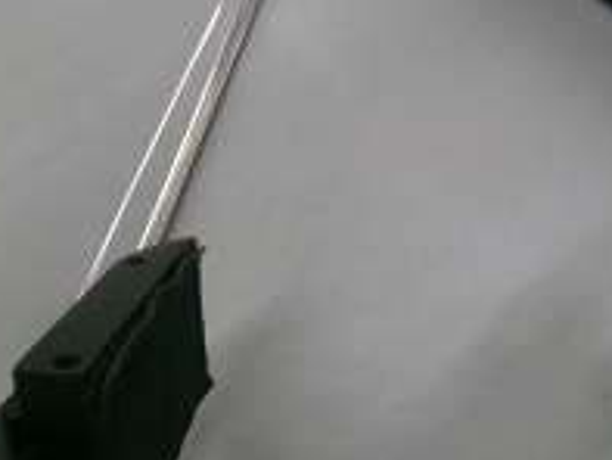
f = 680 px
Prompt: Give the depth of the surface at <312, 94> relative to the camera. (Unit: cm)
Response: Around 13.5 centimeters.

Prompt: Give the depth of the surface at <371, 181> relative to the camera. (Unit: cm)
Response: Around 12.5 centimeters.

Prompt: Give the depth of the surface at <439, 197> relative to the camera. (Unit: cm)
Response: Around 12.3 centimeters.

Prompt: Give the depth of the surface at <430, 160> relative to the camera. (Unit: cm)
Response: Around 12.6 centimeters.

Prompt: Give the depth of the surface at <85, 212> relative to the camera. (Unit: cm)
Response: Around 13.1 centimeters.

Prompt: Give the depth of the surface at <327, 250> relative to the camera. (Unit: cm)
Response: Around 12.0 centimeters.

